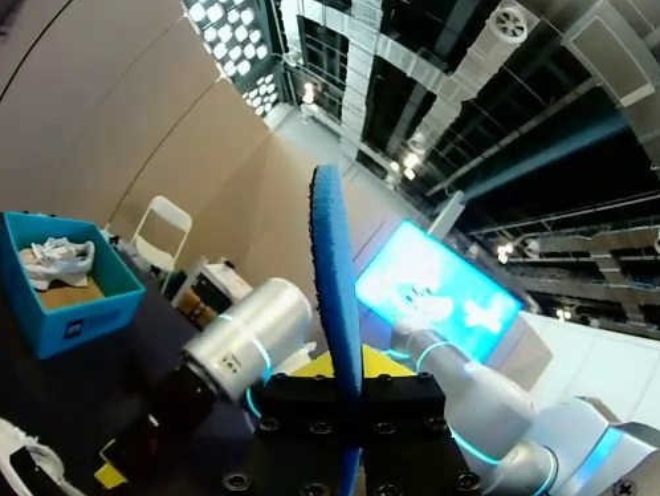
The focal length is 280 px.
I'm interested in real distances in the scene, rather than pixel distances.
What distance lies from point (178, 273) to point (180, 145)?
44.78 inches

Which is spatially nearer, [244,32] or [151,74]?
[151,74]

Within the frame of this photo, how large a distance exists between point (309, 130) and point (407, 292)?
7.613 metres

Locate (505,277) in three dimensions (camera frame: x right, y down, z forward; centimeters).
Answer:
(565.2, 102.1, 778.4)

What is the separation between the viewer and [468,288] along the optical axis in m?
1.651

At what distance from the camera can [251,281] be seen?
2408mm

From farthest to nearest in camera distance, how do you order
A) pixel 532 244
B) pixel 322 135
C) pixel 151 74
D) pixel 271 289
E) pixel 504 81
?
pixel 322 135
pixel 532 244
pixel 504 81
pixel 151 74
pixel 271 289

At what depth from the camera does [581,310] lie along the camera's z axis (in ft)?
19.407

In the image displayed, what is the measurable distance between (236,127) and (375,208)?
149.9 centimetres

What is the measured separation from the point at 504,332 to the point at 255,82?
7.577 m

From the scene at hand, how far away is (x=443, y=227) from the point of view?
7004 millimetres

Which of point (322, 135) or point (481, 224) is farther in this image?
point (322, 135)

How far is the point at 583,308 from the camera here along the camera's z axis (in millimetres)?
5764

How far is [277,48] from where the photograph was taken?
5.814 meters

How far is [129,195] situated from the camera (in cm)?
201.7

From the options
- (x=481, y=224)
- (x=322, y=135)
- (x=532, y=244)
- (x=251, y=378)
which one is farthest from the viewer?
(x=322, y=135)

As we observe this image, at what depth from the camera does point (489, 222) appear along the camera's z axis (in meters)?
6.976

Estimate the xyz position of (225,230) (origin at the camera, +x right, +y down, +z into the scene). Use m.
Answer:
(-0.979, -0.161, 2.506)

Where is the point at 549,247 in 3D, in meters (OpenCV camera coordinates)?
(5.760, 0.034, 5.761)

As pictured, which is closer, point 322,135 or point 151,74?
point 151,74

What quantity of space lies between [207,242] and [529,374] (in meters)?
3.368

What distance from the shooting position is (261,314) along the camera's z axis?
1.168 ft

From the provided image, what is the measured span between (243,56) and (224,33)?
967 millimetres
